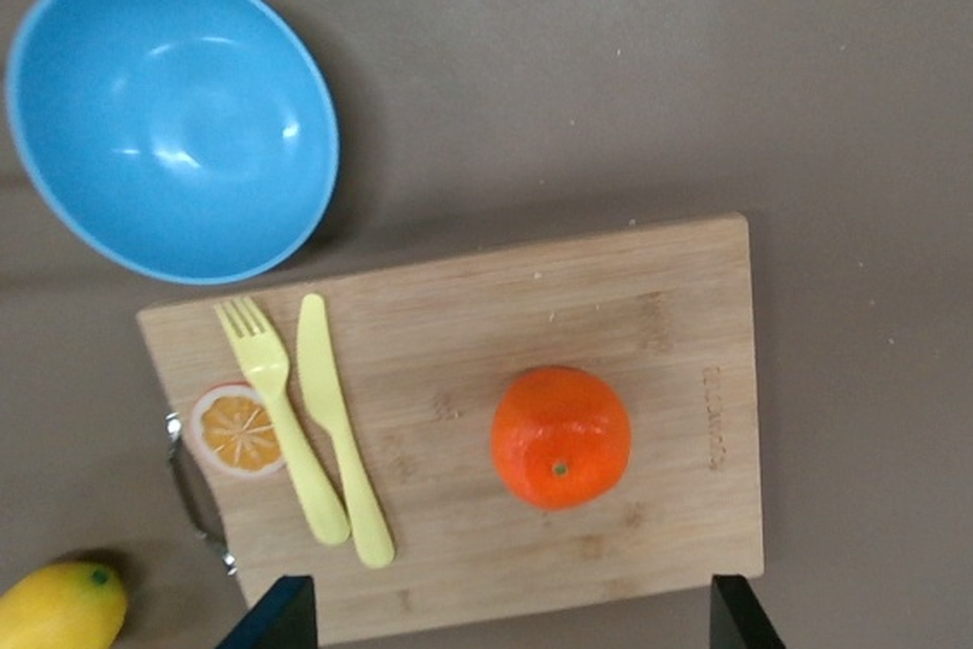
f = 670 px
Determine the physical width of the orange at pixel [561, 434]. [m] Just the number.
0.072

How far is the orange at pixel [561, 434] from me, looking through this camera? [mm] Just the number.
330

